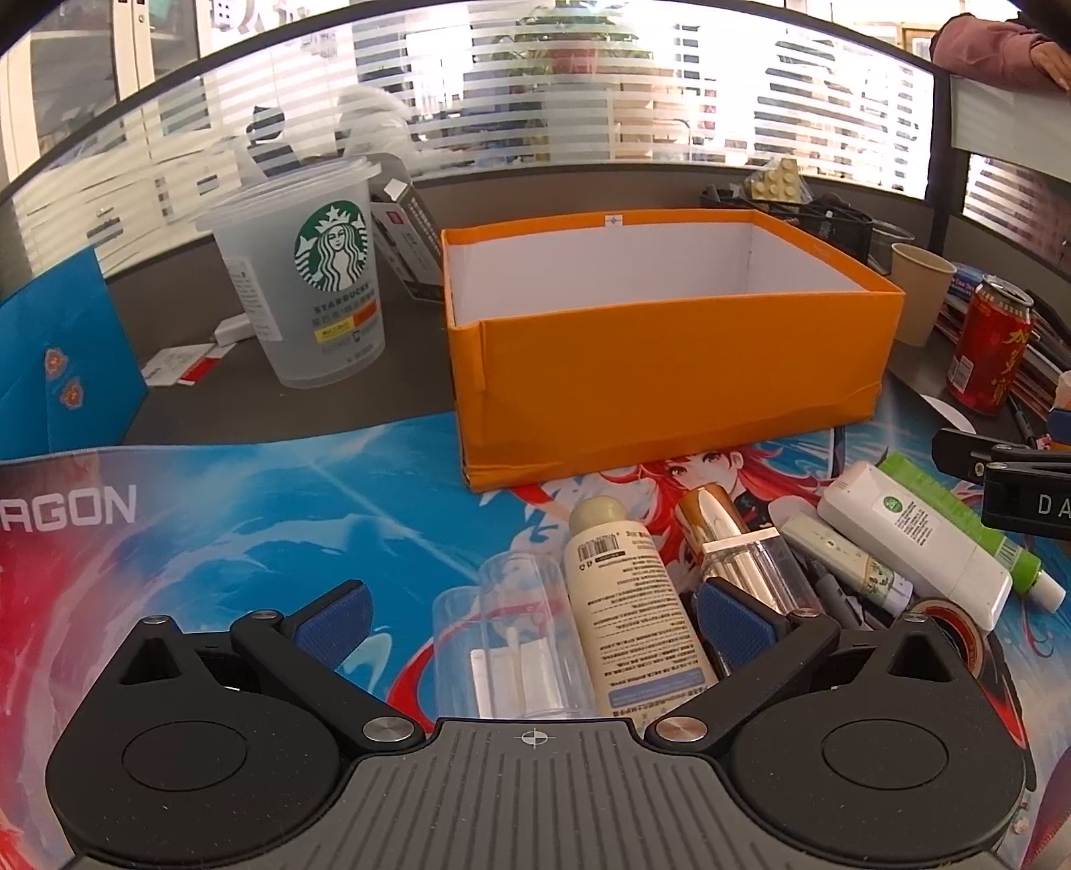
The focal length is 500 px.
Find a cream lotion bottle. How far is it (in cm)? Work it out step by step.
Location: (630, 610)
Edge pixels: (578, 633), (675, 588)
Span in pixels = sqrt((675 - 578)^2 + (633 - 588)^2) = 107 px
True span ≈ 4.4 cm
Distance from the camera = focal length * true span / span in pixels = 500 * 4.4 / 107 = 20.6 cm
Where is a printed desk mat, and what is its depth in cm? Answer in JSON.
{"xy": [268, 509], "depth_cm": 28.4}
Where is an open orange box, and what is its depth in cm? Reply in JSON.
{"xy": [670, 362], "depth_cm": 24.5}
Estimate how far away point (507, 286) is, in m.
0.400
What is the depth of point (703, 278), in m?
0.428
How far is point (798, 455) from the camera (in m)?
0.290
